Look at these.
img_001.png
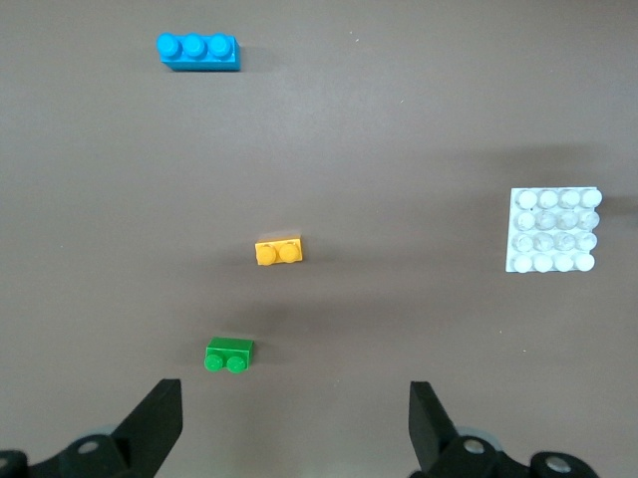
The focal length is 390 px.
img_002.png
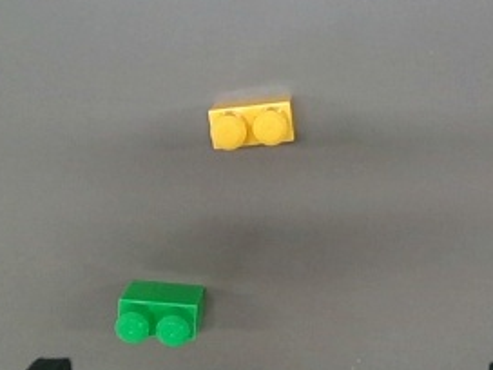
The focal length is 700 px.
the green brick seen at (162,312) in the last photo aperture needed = 65 mm.
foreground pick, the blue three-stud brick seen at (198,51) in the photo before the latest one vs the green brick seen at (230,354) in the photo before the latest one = The blue three-stud brick.
